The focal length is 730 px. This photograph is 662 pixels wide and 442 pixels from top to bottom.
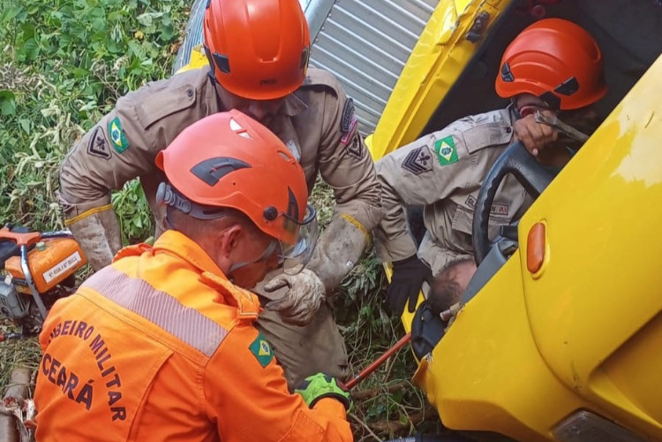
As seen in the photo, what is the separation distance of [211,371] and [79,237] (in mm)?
1469

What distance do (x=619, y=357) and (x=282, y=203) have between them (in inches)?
37.9

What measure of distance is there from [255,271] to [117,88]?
3.46m

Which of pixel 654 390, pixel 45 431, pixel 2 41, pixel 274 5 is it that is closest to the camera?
pixel 654 390

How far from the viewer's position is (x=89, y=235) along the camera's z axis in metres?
2.92

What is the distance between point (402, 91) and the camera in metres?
3.20

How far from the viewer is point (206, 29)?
283cm

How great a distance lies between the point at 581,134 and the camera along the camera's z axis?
2713 millimetres

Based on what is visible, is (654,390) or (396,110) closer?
(654,390)

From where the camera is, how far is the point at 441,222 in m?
3.17

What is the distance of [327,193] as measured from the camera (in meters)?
4.30

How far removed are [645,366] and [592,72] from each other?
175cm

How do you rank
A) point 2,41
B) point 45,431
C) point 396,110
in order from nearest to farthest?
point 45,431 → point 396,110 → point 2,41

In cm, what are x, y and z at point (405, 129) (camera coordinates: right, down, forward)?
(33, -40, 322)

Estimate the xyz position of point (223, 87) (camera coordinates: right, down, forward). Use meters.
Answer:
(-0.41, -0.51, 2.79)

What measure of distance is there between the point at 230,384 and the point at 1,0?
5.47 metres

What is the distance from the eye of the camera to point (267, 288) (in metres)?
2.67

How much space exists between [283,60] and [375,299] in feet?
4.57

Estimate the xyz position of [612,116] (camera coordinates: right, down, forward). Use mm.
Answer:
(580, -216, 1514)

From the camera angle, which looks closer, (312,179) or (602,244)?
(602,244)

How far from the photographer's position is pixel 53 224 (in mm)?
4441

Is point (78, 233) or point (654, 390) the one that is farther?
point (78, 233)

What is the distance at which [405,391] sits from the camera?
329 centimetres
